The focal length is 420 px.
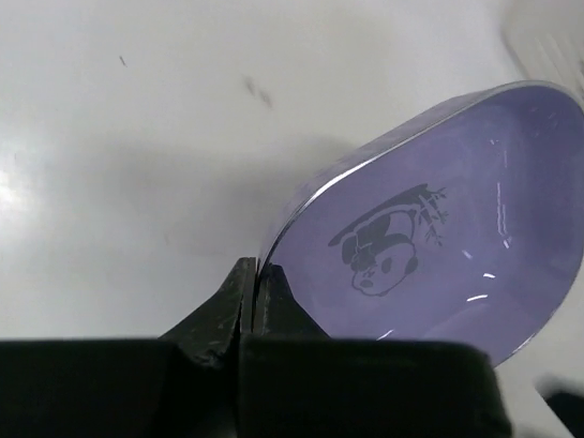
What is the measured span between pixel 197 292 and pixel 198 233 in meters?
0.04

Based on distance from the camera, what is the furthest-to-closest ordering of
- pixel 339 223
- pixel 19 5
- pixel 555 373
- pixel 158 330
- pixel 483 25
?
pixel 555 373
pixel 483 25
pixel 158 330
pixel 19 5
pixel 339 223

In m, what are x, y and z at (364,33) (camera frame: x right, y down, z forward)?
(0.055, -0.140, 0.321)

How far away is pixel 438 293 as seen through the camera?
20.6 centimetres

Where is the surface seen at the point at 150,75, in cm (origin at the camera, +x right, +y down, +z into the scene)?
(-8.4, -8.5, 24.6)

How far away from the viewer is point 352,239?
0.575ft

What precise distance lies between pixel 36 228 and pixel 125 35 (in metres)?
0.12

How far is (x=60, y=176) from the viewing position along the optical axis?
22.6 centimetres

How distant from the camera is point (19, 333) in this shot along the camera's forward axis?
0.22 metres

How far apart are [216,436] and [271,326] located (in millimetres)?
28

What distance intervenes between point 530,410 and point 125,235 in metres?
0.46

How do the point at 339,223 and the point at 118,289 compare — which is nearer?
the point at 339,223

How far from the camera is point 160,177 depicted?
252 mm

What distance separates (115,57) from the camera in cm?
23.6

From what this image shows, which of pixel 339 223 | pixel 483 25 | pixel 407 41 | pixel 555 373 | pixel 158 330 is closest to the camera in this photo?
pixel 339 223

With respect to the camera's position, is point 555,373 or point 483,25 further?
point 555,373

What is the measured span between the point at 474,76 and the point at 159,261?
12.41 inches

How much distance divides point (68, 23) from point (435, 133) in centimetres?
20.0

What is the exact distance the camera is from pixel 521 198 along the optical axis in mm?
196

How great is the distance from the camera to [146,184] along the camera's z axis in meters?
0.25

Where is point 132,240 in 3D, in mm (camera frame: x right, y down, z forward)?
(-95, 13, 246)

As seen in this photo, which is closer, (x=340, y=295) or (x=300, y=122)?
(x=340, y=295)

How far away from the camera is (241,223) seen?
11.03 inches
